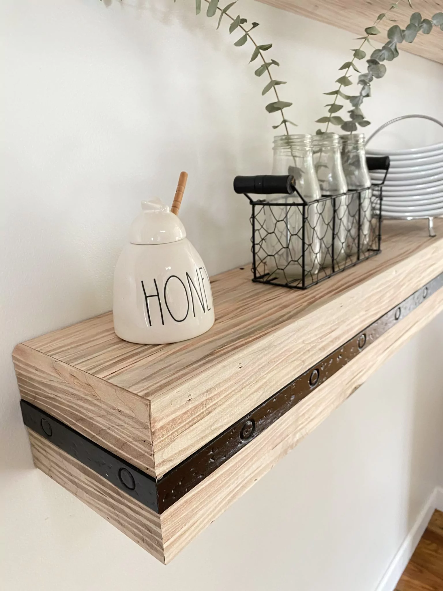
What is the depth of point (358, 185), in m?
0.776
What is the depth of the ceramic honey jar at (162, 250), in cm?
47.4
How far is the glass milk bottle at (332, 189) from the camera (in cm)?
71.7
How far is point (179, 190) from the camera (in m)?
0.530
